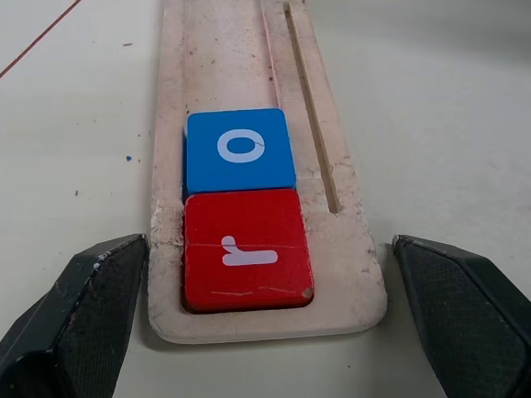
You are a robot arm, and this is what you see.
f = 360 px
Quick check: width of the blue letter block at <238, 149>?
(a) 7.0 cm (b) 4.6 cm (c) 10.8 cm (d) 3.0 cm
d
